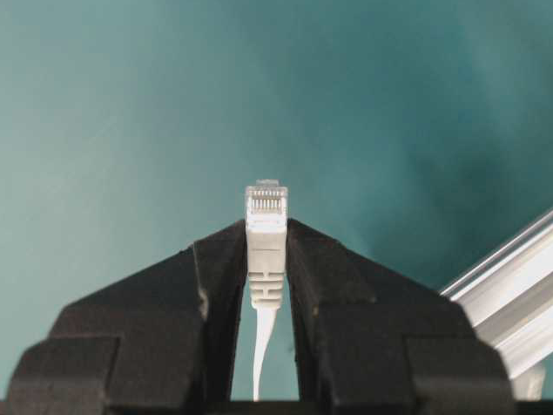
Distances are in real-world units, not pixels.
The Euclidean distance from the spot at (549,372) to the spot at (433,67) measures 4.5 inches.
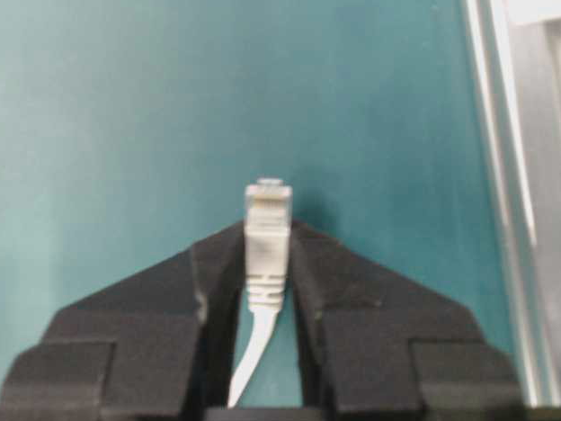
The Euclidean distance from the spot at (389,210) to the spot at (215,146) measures 2.1 inches.
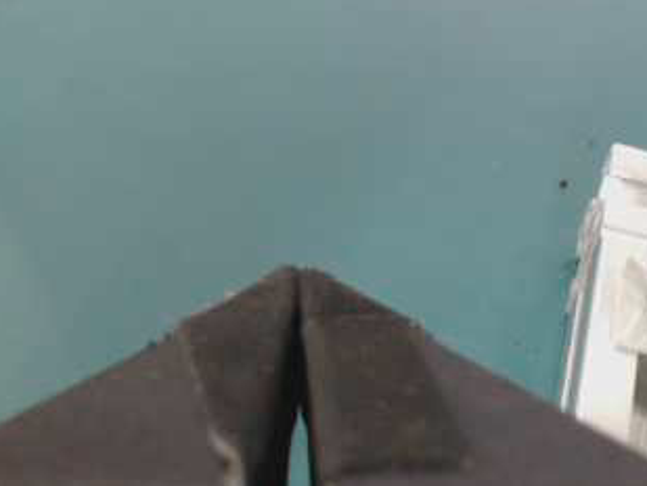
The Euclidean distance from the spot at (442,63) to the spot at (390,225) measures 2.5 inches.
